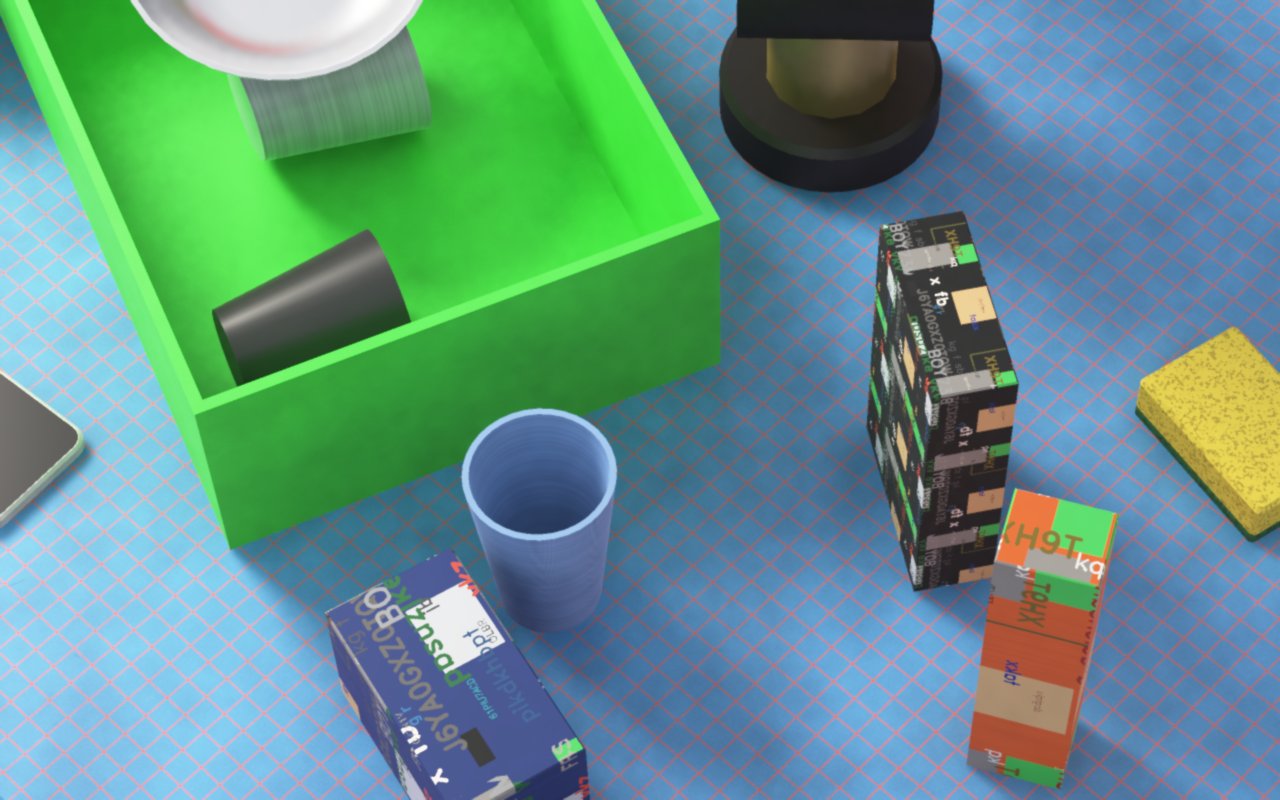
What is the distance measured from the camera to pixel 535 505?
1.479 m

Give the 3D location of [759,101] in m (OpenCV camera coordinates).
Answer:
(0.061, -0.153, 1.611)

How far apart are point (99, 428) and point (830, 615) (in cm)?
37.5

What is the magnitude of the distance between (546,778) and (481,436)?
0.162m

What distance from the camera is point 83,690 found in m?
1.472

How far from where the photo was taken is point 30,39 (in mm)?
1542

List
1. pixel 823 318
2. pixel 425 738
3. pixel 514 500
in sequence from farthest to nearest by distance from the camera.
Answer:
1. pixel 823 318
2. pixel 514 500
3. pixel 425 738

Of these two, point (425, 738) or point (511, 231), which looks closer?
point (425, 738)

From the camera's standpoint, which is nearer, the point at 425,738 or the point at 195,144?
the point at 425,738

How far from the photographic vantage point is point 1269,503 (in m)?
1.478

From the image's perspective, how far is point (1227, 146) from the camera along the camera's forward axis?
1.631m

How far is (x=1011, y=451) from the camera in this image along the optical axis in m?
1.532

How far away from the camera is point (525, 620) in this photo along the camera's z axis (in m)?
1.476

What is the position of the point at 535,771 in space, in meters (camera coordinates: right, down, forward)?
(-0.045, 0.161, 1.358)

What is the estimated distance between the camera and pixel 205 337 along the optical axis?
1.578m

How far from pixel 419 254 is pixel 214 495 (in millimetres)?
193

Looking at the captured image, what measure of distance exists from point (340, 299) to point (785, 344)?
0.227 m
